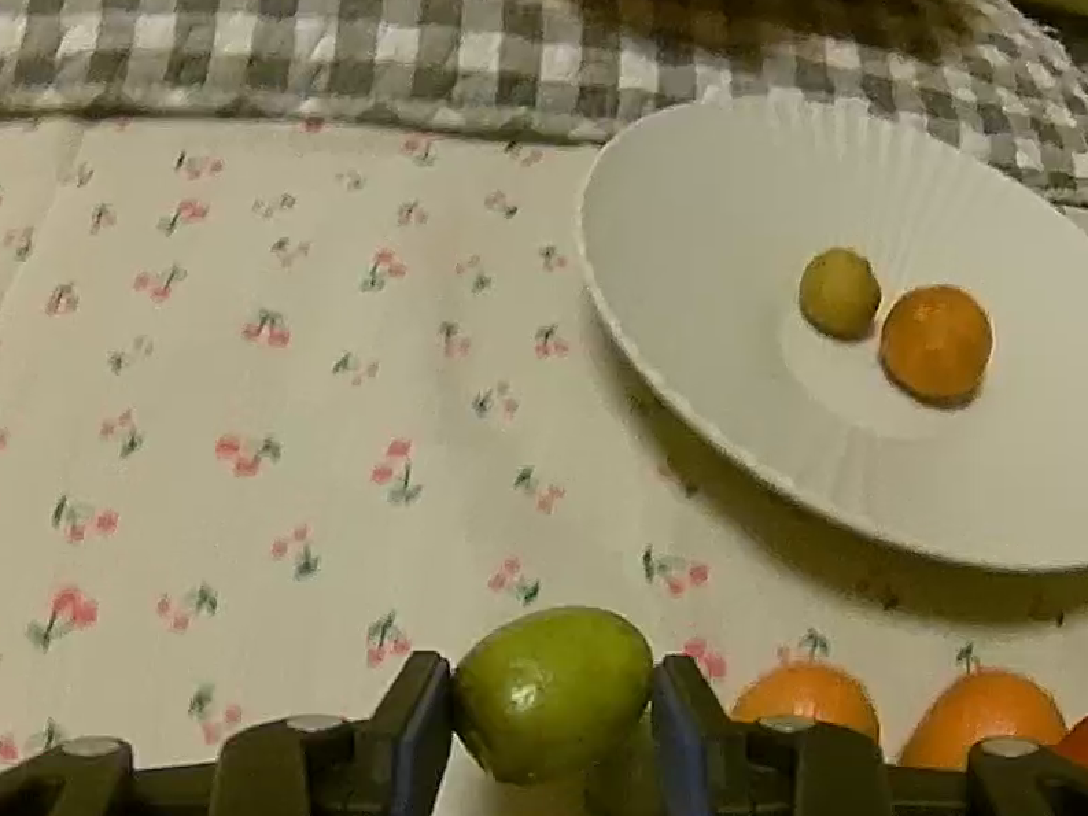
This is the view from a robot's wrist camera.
How wide must the gripper open to fit around the hard green fruit at pixel column 548, row 689?
=> about 3 cm
Give the depth of the hard green fruit at pixel column 548, row 689 relative to the camera.
=> about 15 cm
